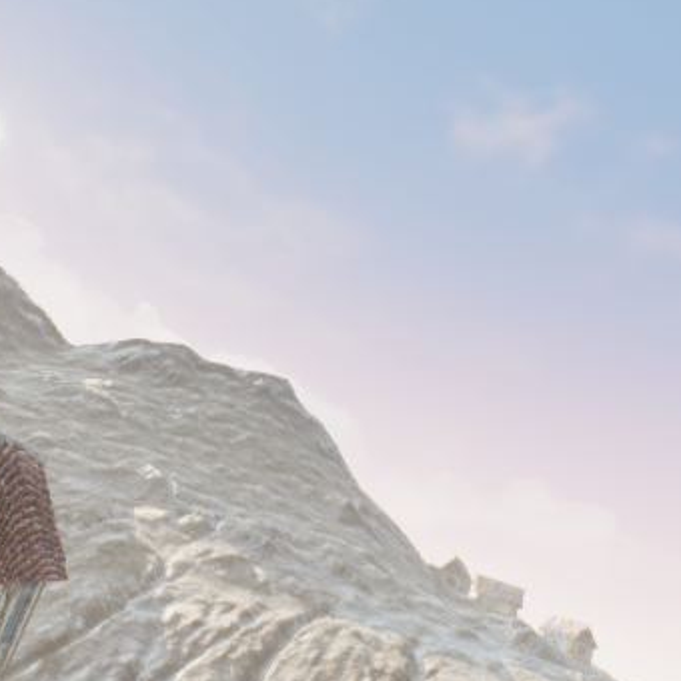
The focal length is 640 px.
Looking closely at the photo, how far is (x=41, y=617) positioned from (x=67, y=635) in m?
2.14

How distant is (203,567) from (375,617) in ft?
56.1

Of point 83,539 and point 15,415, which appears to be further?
point 15,415

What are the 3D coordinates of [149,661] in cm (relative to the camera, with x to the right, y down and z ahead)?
(-1241, 2027, 4004)

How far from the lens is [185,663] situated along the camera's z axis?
41669 millimetres

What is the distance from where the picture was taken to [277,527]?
7377cm

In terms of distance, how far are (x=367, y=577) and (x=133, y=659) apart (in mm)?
41152

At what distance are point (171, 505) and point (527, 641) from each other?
136 feet

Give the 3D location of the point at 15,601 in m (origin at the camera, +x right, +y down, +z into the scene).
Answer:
(-8.76, 6.99, 16.20)

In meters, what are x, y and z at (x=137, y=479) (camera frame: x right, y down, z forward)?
(-23.77, 15.94, 71.29)

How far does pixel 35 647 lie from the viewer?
3666cm

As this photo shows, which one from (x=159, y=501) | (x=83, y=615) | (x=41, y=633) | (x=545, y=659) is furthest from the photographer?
(x=545, y=659)

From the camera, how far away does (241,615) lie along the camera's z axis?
50.2 meters

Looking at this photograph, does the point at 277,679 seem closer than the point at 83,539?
Yes

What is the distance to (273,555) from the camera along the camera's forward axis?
2630 inches

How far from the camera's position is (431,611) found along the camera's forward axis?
75888 millimetres

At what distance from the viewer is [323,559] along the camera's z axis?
2913 inches

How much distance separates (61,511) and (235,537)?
62.4 ft

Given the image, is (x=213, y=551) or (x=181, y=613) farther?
(x=213, y=551)

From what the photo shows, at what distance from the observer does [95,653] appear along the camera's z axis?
3821 cm

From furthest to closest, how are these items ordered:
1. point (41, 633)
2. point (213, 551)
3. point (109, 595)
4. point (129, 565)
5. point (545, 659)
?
point (545, 659) > point (213, 551) > point (129, 565) > point (109, 595) > point (41, 633)

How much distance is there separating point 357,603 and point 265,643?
18170mm

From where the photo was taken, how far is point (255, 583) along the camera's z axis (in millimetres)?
58155
